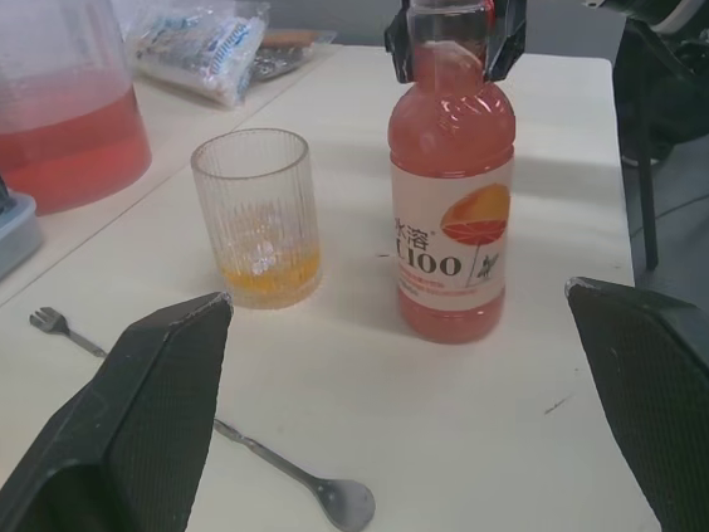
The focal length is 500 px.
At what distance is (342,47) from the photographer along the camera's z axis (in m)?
0.768

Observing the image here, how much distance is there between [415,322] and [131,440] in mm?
233

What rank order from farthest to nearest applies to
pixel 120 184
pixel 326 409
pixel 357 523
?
pixel 120 184 > pixel 326 409 > pixel 357 523

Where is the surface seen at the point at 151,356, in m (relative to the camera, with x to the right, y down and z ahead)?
(-0.028, 0.012, 0.068)

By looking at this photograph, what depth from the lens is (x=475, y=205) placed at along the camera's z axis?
0.232 meters

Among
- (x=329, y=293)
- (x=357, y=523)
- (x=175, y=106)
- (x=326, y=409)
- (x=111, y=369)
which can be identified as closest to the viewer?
(x=111, y=369)

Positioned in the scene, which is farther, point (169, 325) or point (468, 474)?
point (468, 474)

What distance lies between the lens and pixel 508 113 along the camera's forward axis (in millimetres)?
221

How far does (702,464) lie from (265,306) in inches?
10.50

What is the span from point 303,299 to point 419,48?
0.173 metres

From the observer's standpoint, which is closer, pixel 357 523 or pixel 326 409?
pixel 357 523

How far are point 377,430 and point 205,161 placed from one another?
7.08 inches

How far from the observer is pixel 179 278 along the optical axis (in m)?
0.345

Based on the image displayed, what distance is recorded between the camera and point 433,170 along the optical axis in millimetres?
224

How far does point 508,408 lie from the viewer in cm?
24.5

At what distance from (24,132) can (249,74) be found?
0.282 metres

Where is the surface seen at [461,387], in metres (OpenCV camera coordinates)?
(0.055, 0.063, 0.258)

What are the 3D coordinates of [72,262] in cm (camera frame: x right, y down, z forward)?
(-21.1, -0.3, 36.6)

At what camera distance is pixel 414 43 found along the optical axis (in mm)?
208

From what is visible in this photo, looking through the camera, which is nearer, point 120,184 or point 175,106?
point 120,184

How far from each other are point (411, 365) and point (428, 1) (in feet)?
0.582

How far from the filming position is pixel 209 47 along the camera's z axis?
57.3cm

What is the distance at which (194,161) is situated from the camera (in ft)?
0.911
